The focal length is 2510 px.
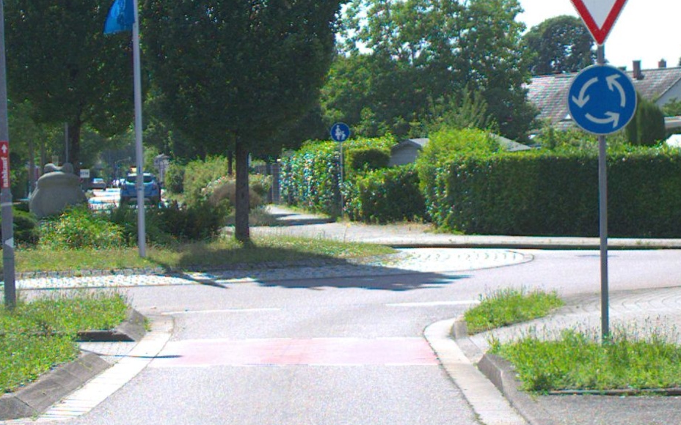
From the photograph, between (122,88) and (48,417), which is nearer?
(48,417)

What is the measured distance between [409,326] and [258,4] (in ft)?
47.1

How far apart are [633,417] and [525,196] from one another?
44409 millimetres

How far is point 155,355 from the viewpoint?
24.1 meters

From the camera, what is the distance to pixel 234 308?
31.8 m

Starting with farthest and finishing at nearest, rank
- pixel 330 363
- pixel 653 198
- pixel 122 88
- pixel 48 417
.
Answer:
pixel 653 198 > pixel 122 88 > pixel 330 363 > pixel 48 417

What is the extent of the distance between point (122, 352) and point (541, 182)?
124 feet

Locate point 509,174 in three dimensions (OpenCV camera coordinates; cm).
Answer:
(417, -93, 6229)

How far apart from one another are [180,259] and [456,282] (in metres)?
5.83

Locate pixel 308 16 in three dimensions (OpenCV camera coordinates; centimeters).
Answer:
(-54, -328, 4237)

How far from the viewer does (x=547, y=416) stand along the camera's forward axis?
1761cm

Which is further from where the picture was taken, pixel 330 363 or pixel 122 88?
pixel 122 88

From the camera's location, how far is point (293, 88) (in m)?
42.3

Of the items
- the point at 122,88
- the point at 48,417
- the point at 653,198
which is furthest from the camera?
the point at 653,198

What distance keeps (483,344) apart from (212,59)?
1728cm

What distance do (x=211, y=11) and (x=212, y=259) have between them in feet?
14.5

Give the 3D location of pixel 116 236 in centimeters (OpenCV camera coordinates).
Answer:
(-385, 40, 4307)

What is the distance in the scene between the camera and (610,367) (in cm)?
1959

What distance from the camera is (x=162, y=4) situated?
4240 cm

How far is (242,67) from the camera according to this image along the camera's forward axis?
42125 mm

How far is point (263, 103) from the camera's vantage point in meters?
42.3

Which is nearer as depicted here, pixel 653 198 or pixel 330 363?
pixel 330 363

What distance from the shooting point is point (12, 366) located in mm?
18359
